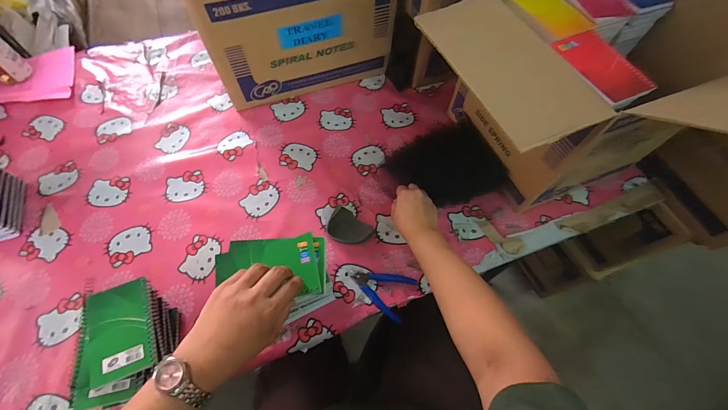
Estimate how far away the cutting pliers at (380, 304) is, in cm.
57.9
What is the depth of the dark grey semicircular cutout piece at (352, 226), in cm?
62.0
